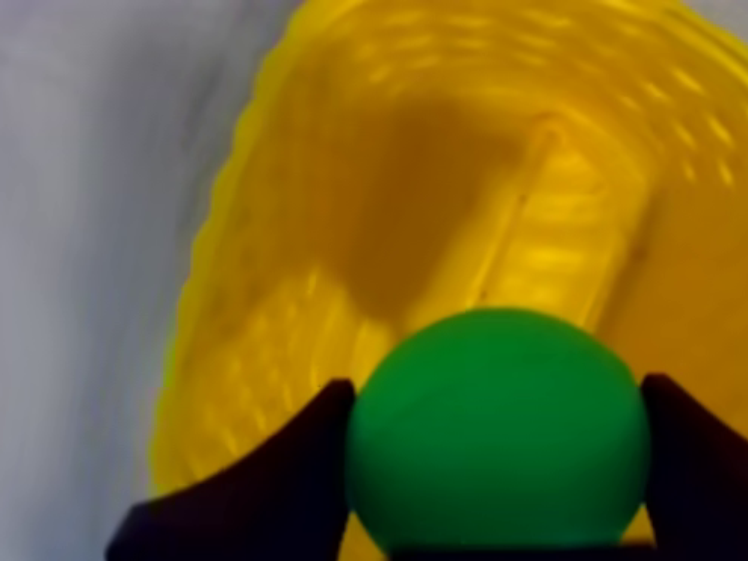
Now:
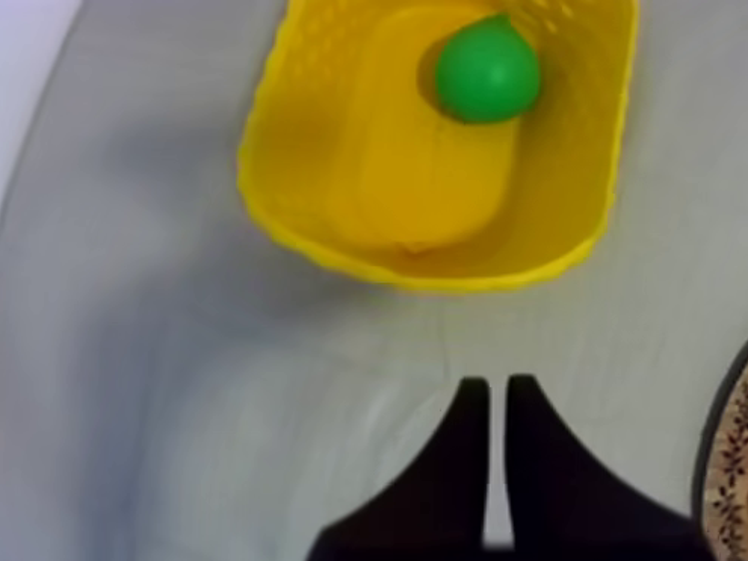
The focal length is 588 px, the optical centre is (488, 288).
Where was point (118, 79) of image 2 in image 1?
[25, 102]
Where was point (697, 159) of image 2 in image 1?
out of view
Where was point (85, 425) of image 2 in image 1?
[28, 534]
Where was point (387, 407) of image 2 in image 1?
out of view
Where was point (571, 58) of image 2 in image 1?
[737, 248]
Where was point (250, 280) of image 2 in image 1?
hidden
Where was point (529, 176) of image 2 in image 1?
hidden
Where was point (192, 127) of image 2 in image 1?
[120, 206]
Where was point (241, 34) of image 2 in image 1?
[194, 54]
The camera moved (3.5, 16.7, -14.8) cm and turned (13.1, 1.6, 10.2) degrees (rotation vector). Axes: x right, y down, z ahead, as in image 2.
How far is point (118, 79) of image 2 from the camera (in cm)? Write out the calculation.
Same point in image 1: (25, 102)
Lens distortion: too large to triangulate
Estimated depth ≈ 37.9 cm
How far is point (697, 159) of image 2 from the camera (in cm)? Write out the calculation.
Same point in image 1: out of view, so can't triangulate
Estimated depth ≈ 42.0 cm
